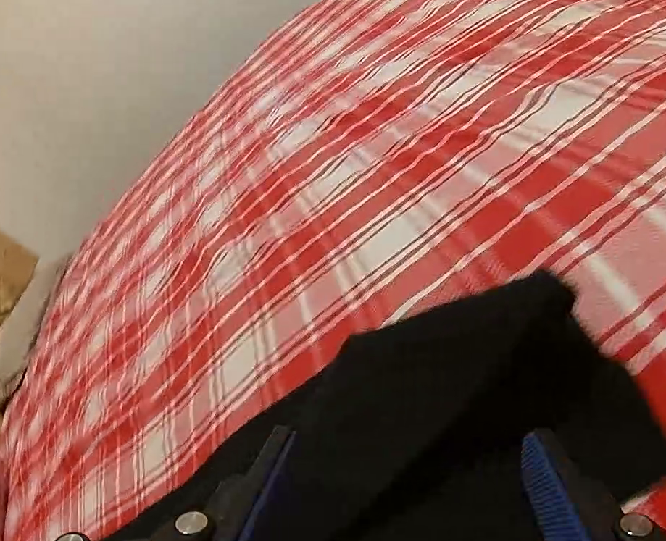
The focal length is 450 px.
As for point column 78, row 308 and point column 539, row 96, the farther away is point column 78, row 308.
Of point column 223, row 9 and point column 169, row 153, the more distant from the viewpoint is point column 223, row 9.
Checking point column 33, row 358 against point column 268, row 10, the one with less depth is point column 33, row 358.
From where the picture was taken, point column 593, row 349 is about 15.3 centimeters away.
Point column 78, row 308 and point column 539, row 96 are 105.6 centimeters apart.
